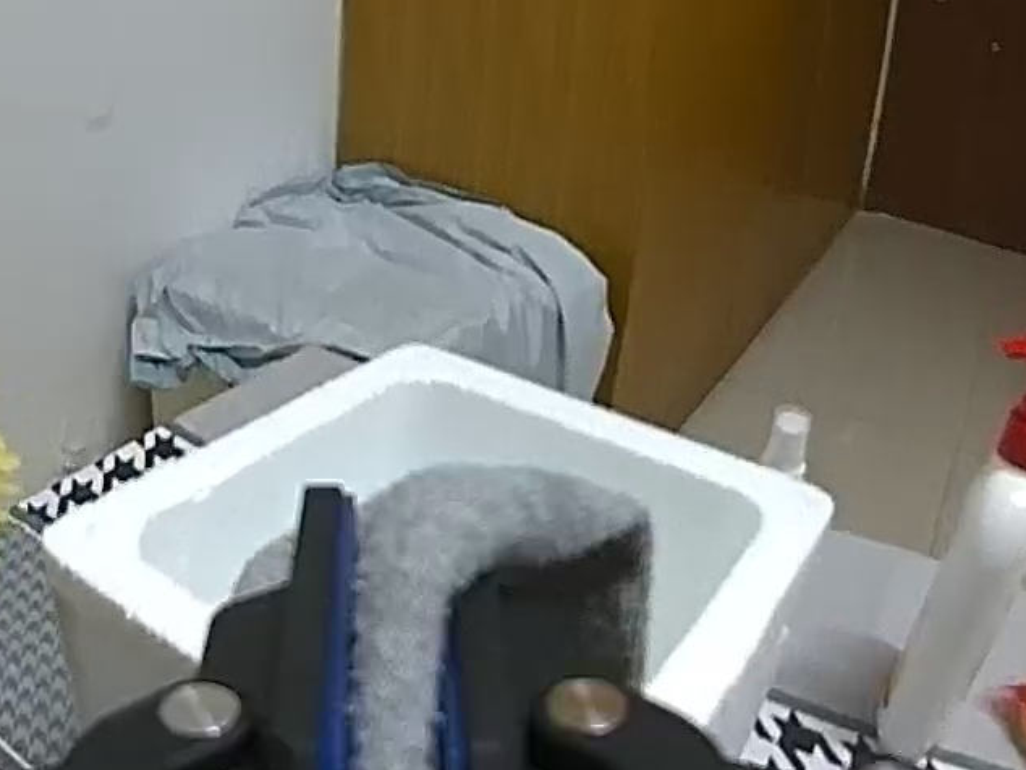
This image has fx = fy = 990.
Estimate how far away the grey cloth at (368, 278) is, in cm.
149.8
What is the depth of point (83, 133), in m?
1.330
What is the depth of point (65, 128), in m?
1.300
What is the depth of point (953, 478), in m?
1.908
